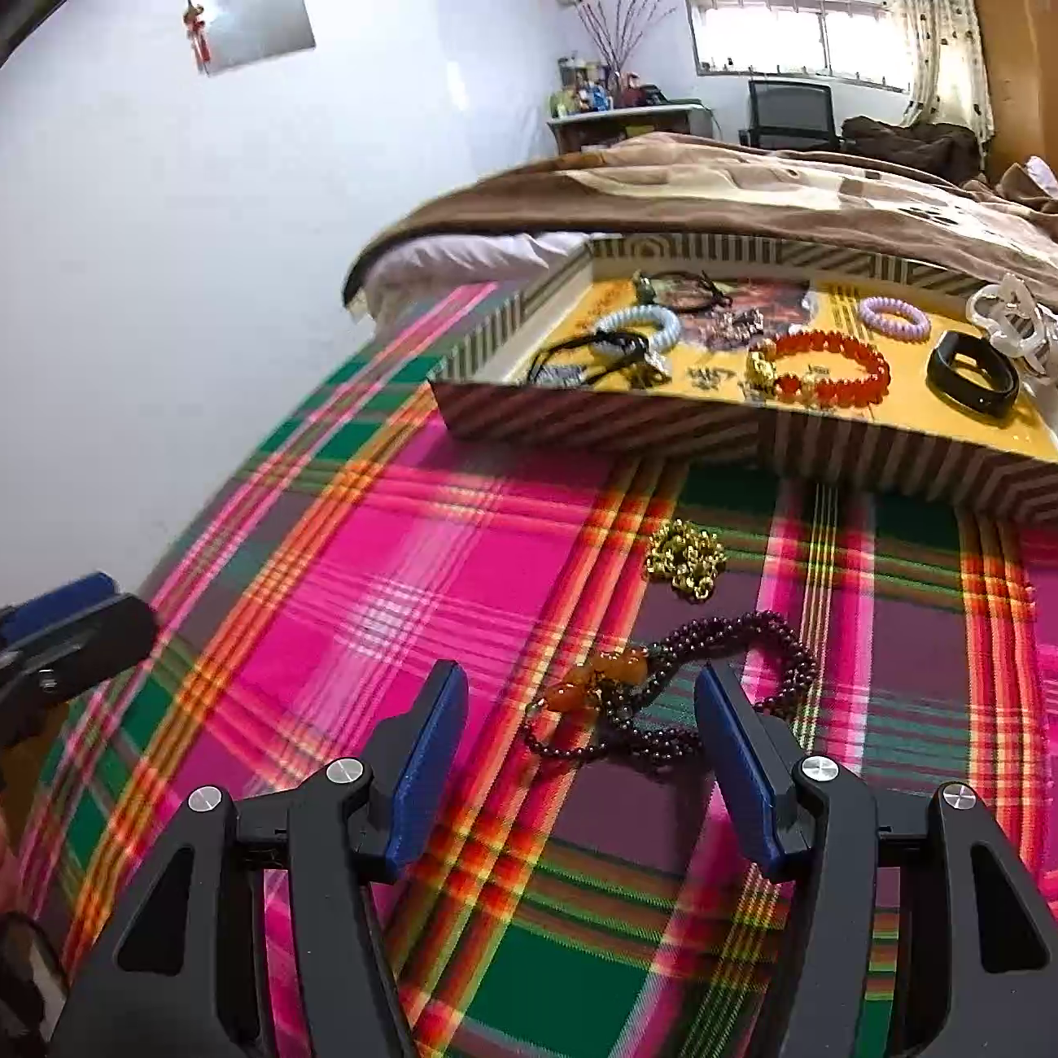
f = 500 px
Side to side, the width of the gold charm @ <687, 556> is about 2.6cm.
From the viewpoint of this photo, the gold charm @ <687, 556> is 16.6cm away.
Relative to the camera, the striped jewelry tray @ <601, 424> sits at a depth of 19.7cm.
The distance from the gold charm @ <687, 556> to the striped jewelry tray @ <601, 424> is 6.7cm.
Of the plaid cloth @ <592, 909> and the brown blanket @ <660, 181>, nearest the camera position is the plaid cloth.
